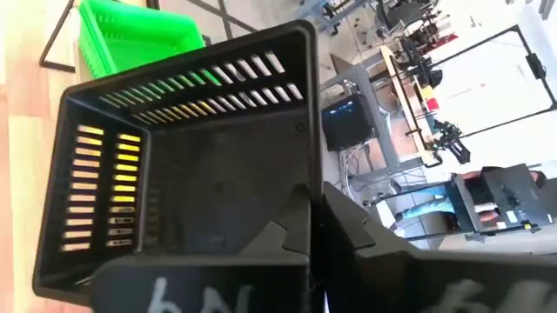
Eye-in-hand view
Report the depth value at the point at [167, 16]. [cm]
38.5 centimetres
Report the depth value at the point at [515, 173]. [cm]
214.0 centimetres
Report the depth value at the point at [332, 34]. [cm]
331.5 centimetres
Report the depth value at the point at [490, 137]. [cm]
285.6 centimetres
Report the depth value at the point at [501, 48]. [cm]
316.4 centimetres
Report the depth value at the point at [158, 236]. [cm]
19.4 centimetres
